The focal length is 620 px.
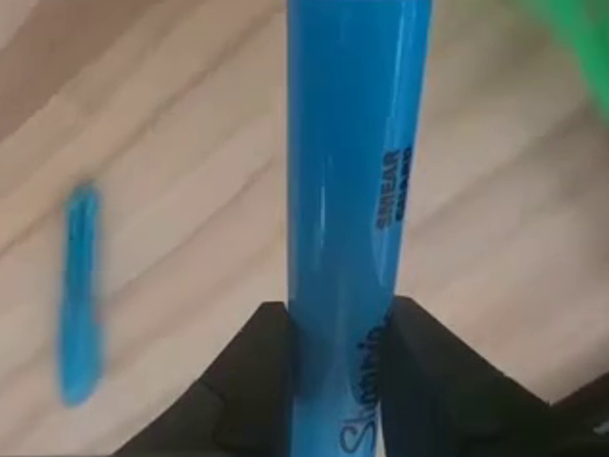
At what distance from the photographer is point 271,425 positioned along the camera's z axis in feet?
0.21

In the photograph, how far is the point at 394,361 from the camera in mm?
86

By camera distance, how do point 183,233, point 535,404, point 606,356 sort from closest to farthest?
point 535,404, point 183,233, point 606,356

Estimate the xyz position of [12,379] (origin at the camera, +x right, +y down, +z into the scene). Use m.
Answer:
(-0.112, 0.058, 0.232)

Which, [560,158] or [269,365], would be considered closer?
[269,365]

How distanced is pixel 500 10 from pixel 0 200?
16.9 centimetres

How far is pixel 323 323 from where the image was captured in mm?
93

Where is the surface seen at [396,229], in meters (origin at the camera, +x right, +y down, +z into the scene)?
(0.013, 0.000, 0.091)

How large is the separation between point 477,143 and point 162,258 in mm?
117

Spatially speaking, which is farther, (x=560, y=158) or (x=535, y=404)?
(x=560, y=158)

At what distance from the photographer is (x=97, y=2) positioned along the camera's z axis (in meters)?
0.17

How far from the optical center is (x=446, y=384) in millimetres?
75

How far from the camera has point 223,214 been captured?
0.21 metres

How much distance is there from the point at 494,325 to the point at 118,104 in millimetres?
175

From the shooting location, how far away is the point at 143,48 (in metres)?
0.18

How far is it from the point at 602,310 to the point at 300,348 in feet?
0.72

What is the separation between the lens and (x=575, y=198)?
0.24m

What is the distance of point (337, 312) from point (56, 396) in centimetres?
18.8

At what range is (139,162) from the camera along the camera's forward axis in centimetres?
19.9

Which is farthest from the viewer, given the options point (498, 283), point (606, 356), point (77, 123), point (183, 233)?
point (606, 356)

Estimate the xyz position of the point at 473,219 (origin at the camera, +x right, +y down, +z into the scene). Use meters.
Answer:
(0.062, -0.003, 0.236)

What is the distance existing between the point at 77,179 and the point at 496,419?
164mm

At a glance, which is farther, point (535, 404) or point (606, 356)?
point (606, 356)
